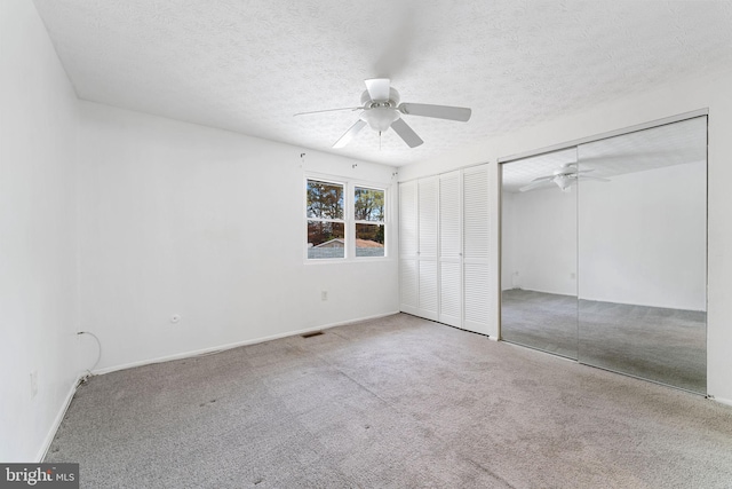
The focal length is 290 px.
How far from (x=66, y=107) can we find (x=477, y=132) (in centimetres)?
381

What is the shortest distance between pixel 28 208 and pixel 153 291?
1569 millimetres

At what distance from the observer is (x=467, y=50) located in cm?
193

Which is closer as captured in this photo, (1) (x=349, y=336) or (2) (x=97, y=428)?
(2) (x=97, y=428)

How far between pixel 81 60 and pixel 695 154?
4.73m

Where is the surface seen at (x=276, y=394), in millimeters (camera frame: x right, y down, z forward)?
(-717, 1197, 2320)

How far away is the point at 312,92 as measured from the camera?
245 centimetres

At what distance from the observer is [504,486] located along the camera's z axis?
4.66 ft

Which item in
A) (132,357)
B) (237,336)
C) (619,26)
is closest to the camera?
(619,26)

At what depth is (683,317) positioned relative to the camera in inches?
97.9

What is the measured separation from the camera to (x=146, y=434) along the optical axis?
1.83 meters

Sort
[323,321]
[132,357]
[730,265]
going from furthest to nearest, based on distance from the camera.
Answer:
1. [323,321]
2. [132,357]
3. [730,265]

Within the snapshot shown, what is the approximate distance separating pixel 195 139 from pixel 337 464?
3295mm

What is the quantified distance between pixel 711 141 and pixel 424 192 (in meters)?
2.88

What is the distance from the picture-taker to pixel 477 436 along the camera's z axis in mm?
1787

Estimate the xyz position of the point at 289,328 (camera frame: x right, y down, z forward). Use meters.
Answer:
(-1.00, 1.09, 3.80)

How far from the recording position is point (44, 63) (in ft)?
5.81

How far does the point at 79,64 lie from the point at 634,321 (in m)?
5.14

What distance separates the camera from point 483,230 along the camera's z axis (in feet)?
12.3

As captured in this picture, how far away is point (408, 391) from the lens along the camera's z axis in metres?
2.36

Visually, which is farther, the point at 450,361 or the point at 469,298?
the point at 469,298

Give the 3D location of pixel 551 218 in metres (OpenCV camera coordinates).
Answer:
(2.26, -0.32, 3.53)

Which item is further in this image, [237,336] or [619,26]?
[237,336]
